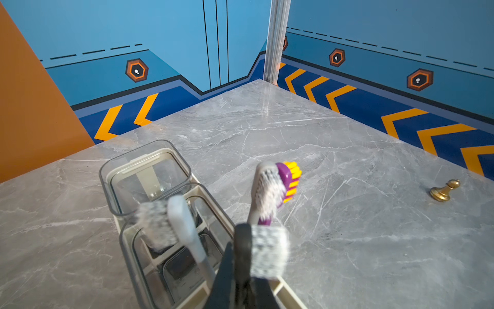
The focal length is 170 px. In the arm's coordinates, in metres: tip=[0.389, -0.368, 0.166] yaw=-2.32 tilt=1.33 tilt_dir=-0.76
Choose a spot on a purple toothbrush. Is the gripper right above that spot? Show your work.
Purple toothbrush: pixel (284, 176)
Going straight down, the gripper lands at: (242, 249)
Error right in the image: about 0.019 m
Error up in the image: about 0.016 m
Image right, in the arm's axes = (cos(yaw), sin(yaw)) = (cos(-2.32), sin(-2.32)) = (-0.681, -0.732)
Image up, in the arm's axes = (-sin(yaw), cos(yaw)) = (0.732, -0.681)
Move = error right * image right + error up * image up = 0.019 * (-0.681, -0.732) + 0.016 * (0.732, -0.681) = (-0.001, -0.025) m
Goal = tip + move = (0.389, -0.368) + (-0.001, -0.025) = (0.388, -0.393) m
Length of the move = sqrt((-0.001)^2 + (-0.025)^2) = 0.025 m
Lined up (within 0.02 m)? 0.025 >= 0.02, so no
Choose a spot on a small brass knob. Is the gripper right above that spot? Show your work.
Small brass knob: pixel (443, 191)
Going straight down, the gripper lands at: (242, 249)
Error right in the image: about 0.348 m
Error up in the image: about 0.142 m
Image right, in the arm's axes = (cos(yaw), sin(yaw)) = (cos(-2.32), sin(-2.32)) = (-0.681, -0.732)
Image up, in the arm's axes = (-sin(yaw), cos(yaw)) = (0.732, -0.681)
Move = error right * image right + error up * image up = 0.348 * (-0.681, -0.732) + 0.142 * (0.732, -0.681) = (-0.133, -0.351) m
Goal = tip + move = (0.389, -0.368) + (-0.133, -0.351) = (0.256, -0.719) m
Length of the move = sqrt((-0.133)^2 + (-0.351)^2) = 0.375 m
Lined up (within 0.02 m)? 0.375 >= 0.02, so no
